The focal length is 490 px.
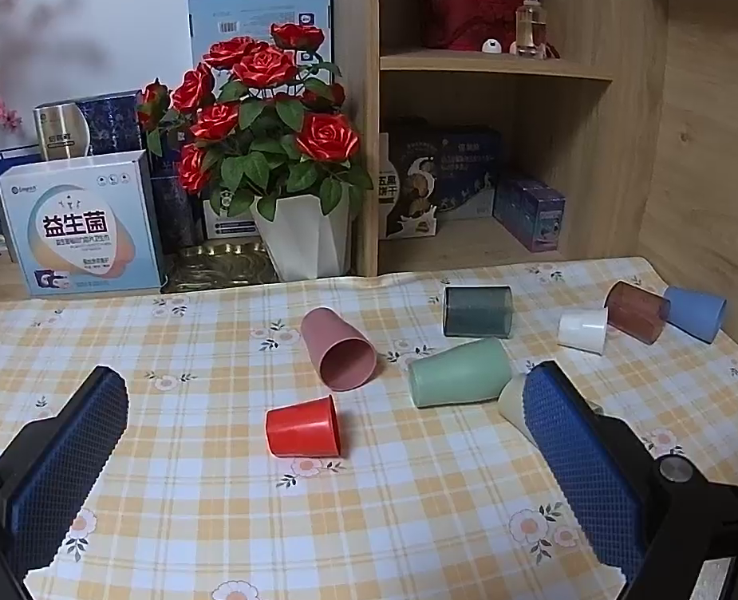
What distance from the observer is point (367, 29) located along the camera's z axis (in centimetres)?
58.6

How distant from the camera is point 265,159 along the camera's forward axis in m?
0.587

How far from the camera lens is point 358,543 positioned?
409 millimetres

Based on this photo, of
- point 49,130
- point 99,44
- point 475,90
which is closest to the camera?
point 49,130

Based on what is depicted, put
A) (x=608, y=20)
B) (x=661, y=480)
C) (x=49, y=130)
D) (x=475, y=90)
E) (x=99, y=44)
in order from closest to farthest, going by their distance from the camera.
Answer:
1. (x=661, y=480)
2. (x=608, y=20)
3. (x=49, y=130)
4. (x=99, y=44)
5. (x=475, y=90)

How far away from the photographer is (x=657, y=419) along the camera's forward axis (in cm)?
52.5

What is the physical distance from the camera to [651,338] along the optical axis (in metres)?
0.645

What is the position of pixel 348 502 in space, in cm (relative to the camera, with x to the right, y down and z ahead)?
(-1.6, 19.8, 45.0)

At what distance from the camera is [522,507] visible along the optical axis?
0.440 m

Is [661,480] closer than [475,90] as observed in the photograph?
Yes

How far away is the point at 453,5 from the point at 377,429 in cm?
74.0

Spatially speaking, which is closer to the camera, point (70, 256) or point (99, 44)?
point (70, 256)

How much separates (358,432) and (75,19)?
0.965 meters

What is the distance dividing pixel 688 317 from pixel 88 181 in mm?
985

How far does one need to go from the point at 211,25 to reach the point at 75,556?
872mm

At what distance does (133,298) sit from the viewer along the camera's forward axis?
2.426 ft

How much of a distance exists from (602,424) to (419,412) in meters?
0.477

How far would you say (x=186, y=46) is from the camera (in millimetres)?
855

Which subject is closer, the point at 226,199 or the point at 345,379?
the point at 345,379

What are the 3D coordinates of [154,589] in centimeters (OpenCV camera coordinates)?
(-17.5, 26.0, 34.4)

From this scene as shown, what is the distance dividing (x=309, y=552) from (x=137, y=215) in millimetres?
602

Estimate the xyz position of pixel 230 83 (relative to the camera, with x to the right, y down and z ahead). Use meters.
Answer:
(-0.176, -0.275, 0.567)

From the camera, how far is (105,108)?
733mm
